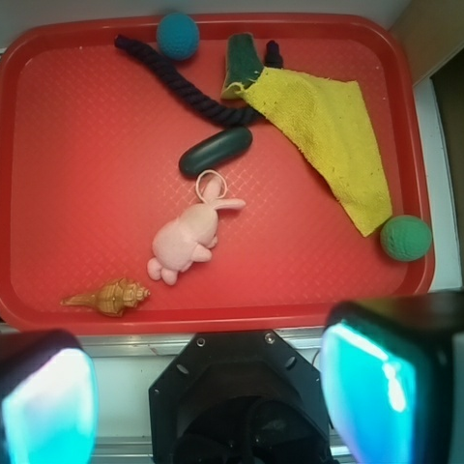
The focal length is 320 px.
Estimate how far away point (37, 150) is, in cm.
32.6
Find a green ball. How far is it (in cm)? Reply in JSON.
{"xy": [404, 238], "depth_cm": 28.6}
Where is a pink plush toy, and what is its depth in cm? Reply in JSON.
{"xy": [189, 236], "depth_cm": 29.4}
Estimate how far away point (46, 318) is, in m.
0.301
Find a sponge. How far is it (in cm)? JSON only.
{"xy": [243, 64], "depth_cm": 31.2}
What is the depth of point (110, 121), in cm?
33.0
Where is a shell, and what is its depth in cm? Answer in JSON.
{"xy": [111, 297], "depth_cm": 28.8}
